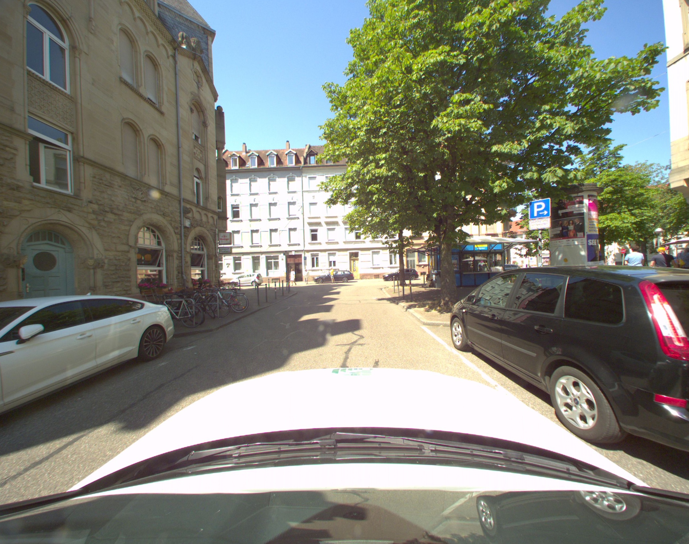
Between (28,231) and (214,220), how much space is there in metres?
9.56

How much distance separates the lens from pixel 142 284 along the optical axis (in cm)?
1063

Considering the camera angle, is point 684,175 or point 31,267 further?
point 684,175

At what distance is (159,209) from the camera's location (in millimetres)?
11714

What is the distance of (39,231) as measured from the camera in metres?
7.42

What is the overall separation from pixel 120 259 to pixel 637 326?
43.2ft

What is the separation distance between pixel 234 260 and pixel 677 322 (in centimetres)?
3853

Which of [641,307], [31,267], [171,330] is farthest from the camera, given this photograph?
[31,267]

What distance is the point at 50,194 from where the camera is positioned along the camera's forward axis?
7.45 m

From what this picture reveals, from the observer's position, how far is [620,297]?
87.3 inches

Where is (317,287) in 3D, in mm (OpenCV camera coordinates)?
(-2947, 1523, 23648)

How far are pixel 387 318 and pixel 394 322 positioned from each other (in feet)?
2.26

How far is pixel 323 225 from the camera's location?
116ft

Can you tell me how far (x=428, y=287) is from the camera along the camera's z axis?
16687mm

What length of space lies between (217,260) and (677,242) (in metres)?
21.5

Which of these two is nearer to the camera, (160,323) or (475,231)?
(160,323)

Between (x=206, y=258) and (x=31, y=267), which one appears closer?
(x=31, y=267)

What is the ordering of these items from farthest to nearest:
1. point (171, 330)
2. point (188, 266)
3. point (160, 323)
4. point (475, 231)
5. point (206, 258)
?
1. point (475, 231)
2. point (206, 258)
3. point (188, 266)
4. point (171, 330)
5. point (160, 323)

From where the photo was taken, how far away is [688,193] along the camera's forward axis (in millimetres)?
9937

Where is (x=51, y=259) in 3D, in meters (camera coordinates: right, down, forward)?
(-10.22, -0.37, 8.86)

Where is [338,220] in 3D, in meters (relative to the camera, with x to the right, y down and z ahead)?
(-1.53, -6.75, 35.28)

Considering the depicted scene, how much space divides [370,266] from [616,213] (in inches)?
942

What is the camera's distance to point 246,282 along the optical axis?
1218 inches
